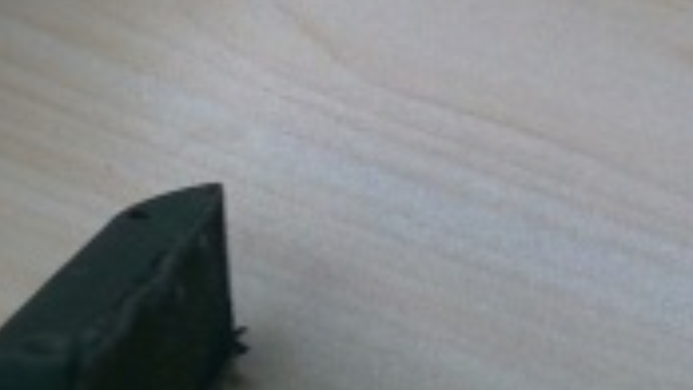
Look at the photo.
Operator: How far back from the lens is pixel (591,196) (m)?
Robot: That's 0.112 m.
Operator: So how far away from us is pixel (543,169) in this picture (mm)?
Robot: 115 mm.
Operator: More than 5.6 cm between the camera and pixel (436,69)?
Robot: Yes
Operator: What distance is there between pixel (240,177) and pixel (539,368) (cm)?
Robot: About 4.8 cm apart.
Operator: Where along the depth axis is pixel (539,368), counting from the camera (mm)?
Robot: I'd estimate 102 mm.
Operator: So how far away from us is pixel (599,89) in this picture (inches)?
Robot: I'd estimate 4.7 in.
